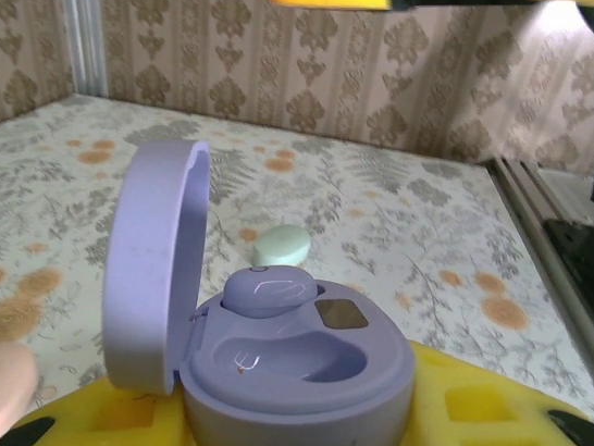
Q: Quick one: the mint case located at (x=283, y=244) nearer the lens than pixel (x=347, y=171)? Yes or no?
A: yes
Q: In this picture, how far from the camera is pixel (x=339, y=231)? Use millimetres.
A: The depth is 457 millimetres.
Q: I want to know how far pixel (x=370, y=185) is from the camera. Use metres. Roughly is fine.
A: Roughly 0.56 metres.
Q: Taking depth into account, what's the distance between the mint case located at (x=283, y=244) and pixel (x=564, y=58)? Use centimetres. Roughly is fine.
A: Around 54 centimetres, point to point.
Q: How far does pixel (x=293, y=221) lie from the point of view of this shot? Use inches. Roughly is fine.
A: 18 inches from the camera.
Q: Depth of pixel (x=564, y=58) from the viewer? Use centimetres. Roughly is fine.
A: 62 centimetres or so.
